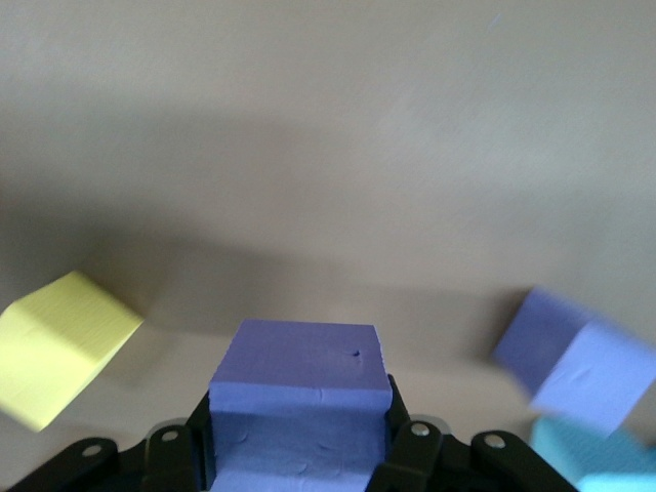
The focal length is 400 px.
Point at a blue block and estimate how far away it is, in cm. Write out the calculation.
Location: (301, 392)
Opposite edges: (210, 405), (390, 405)
Apparent span = 390 - 210 = 180 px
Physical span ≈ 5.8 cm
Depth = focal length · physical span / apparent span = 400 · 5.8 / 180 = 12.9 cm
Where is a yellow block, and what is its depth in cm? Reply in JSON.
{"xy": [63, 332], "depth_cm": 24.1}
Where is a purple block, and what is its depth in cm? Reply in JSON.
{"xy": [584, 369], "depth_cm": 24.4}
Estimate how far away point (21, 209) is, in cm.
26.9
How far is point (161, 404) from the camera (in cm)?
31.1
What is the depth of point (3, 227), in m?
0.272
